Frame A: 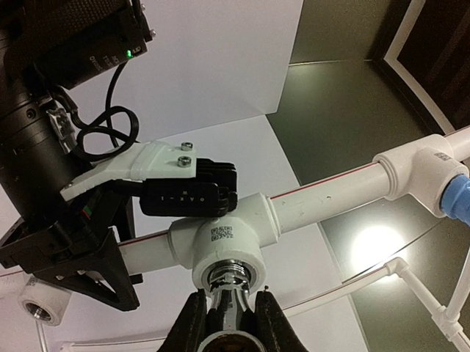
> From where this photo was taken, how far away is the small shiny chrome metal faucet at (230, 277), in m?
0.107 m
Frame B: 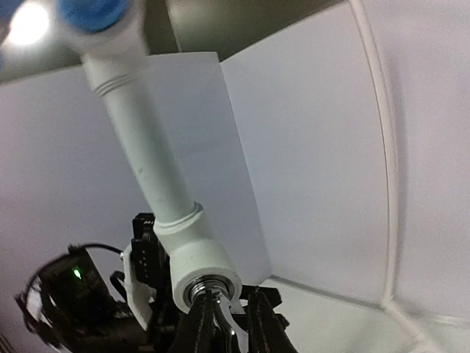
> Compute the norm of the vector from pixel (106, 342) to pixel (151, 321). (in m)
0.066 m
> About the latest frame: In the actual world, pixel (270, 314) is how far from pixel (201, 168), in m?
0.798 m
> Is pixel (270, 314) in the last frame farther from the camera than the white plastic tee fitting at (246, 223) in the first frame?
no
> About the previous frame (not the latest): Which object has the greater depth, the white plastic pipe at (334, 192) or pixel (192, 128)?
pixel (192, 128)
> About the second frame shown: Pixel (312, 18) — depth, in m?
0.587 m
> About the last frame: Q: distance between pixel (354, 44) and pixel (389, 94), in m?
0.156 m
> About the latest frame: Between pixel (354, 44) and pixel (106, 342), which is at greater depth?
pixel (354, 44)
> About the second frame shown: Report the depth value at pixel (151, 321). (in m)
0.168 m
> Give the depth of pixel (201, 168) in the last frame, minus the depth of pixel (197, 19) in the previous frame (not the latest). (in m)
0.338 m
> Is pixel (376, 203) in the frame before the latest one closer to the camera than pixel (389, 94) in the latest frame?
no
